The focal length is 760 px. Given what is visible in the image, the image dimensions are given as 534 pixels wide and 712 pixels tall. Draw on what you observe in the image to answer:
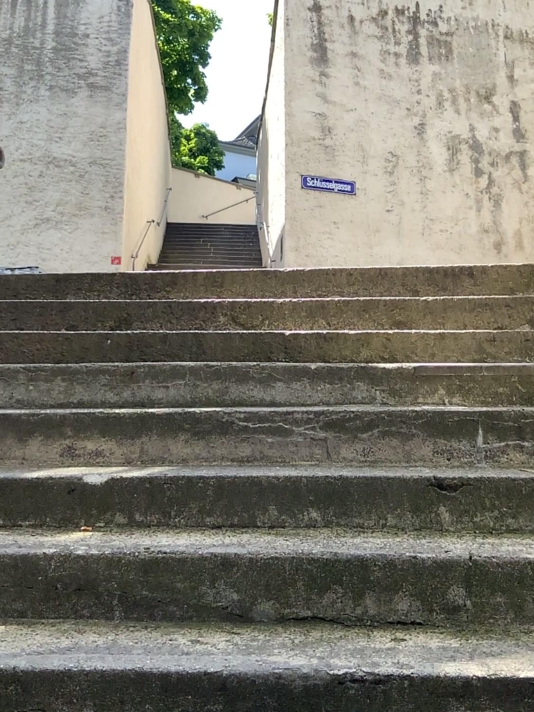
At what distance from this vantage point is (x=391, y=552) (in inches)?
72.1

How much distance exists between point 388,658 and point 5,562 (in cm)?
94

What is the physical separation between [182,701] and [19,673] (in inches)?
12.5

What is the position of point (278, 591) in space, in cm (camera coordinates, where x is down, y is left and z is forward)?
(54, -3, 175)

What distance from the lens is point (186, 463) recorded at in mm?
2219

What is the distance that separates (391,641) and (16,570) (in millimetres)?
894

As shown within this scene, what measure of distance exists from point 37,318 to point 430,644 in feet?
8.09

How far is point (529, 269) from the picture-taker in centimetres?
333

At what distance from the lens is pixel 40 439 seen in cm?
242

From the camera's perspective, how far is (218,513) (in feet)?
6.69

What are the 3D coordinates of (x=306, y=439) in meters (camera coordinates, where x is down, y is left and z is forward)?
(0.25, -0.12, 2.33)

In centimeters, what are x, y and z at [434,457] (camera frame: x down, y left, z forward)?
(29, -49, 219)

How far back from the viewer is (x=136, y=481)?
215cm

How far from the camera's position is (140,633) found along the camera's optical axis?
64.3 inches

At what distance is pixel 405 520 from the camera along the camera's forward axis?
197 centimetres

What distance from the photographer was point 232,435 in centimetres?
238
